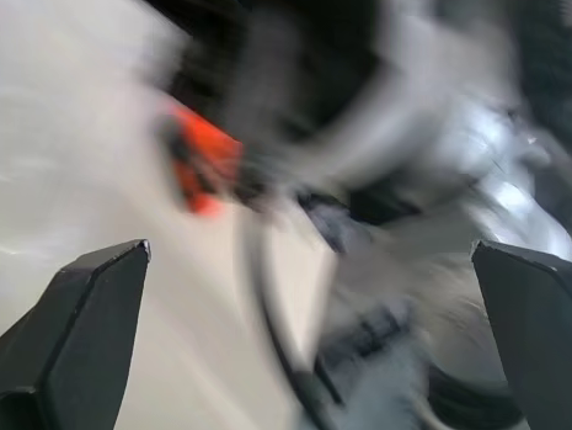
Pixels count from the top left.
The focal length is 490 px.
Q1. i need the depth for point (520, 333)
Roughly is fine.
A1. Estimated at 3 inches.

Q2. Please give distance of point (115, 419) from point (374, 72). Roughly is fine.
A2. It comes to 4 inches.

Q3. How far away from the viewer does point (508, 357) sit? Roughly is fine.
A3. It's about 4 inches away.

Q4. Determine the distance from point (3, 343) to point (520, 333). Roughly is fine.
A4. 3 inches

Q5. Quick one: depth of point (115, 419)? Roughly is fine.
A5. It's about 3 inches away.

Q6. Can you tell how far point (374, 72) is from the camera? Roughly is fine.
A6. The camera is 5 inches from point (374, 72).

